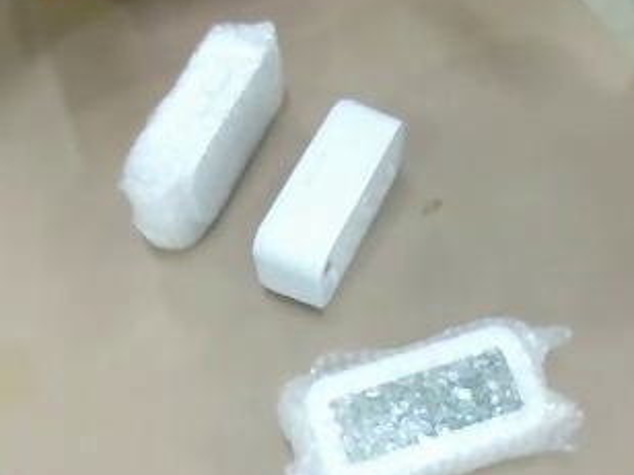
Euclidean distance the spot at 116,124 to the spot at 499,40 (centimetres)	33.2
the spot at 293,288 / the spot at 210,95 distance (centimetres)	14.5
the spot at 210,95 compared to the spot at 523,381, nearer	spot at 523,381
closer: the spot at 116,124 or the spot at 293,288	spot at 293,288
